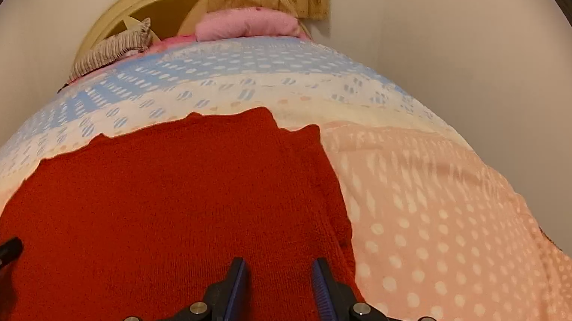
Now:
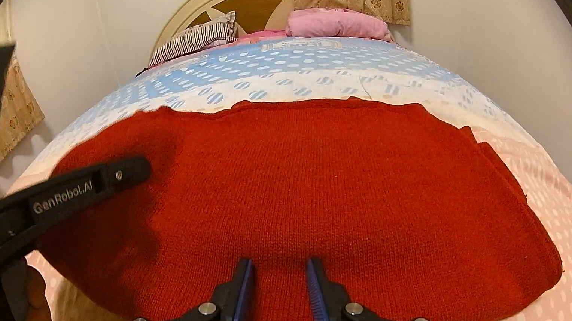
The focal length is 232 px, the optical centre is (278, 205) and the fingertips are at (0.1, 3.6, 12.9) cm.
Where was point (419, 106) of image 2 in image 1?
[260, 110]
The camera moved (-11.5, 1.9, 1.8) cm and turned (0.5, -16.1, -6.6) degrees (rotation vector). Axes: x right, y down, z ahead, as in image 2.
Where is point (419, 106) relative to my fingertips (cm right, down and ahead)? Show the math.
In image 1: (260, 110)
Lens distortion: too large to triangulate
Depth: about 22.5 cm
Right of the camera: about 17.3 cm
Down from the camera: about -12.2 cm
Offset = (right, down, depth) - fingertips = (17.3, -12.2, 22.5) - (0.1, 3.6, 12.9) = (17.2, -15.8, 9.6) cm
Between the fingers? no
